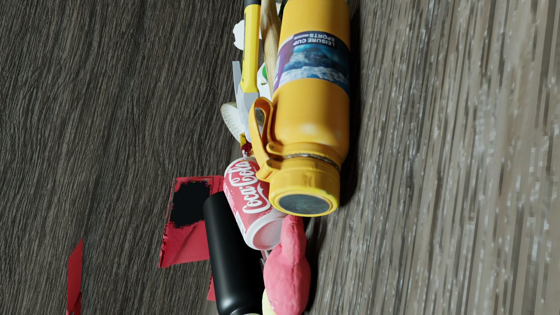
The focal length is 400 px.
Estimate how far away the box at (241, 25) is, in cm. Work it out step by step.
Endpoints: (232, 32), (281, 4)
True size: about 13.4 cm
Apparent size = sqrt((281 - 232)^2 + (32 - 4)^2) = 56 px
Distance = focal length * true size / apparent size = 400 * 13.4 / 56 = 95.7 cm
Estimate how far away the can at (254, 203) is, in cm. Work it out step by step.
Endpoints: (230, 163), (276, 245)
True size: about 11.0 cm
Apparent size = sqrt((276 - 230)^2 + (245 - 163)^2) = 94 px
Distance = focal length * true size / apparent size = 400 * 11.0 / 94 = 46.8 cm
